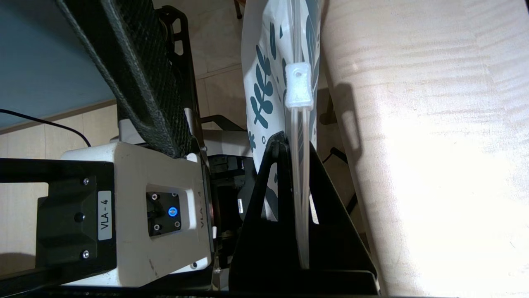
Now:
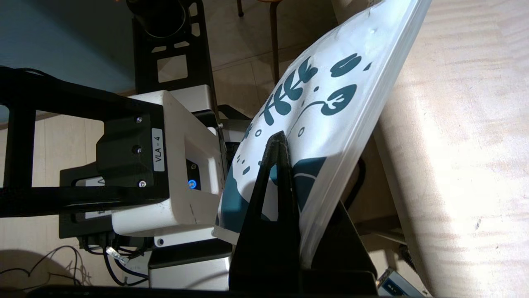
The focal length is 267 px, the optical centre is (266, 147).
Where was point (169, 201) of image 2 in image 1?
[116, 270]
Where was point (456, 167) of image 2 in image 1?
[434, 234]
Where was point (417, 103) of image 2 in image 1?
[394, 157]
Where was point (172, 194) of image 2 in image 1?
[121, 261]
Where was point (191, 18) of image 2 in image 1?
[174, 35]
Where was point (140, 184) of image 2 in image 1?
[84, 254]
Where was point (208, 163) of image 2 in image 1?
[186, 194]
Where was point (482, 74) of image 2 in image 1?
[468, 126]
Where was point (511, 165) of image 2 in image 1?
[495, 234]
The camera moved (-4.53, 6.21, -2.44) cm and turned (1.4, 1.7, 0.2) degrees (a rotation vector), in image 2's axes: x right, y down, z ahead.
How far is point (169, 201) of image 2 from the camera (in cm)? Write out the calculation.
In image 1: (116, 270)
Lens distortion: small
With the camera's turn undone = (116, 270) rotated by (-1.4, -1.7, -0.2) degrees = (104, 281)
Shift in y = 281 − 201 = 80 px
Pixels from centre = 281 − 147 = 134 px
Depth = (focal length × move down − pixels from centre × move ahead) / shift = (267 × 6.21 − 134 × (-2.44)) / 80 = (1658.07 − (-326.96)) / 80 = 1985.03 / 80 = 24.8 cm
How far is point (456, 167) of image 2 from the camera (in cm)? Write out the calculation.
In image 1: (434, 234)
Lens distortion: small
With the camera's turn undone = (434, 234) rotated by (-1.4, -1.7, -0.2) degrees = (425, 239)
Shift in y = 239 − 167 = 72 px
Pixels from centre = 239 − 147 = 92 px
Depth = (focal length × move down − pixels from centre × move ahead) / shift = (267 × 6.21 − 92 × (-2.44)) / 72 = (1658.07 − (-224.48)) / 72 = 1882.55 / 72 = 26.1 cm
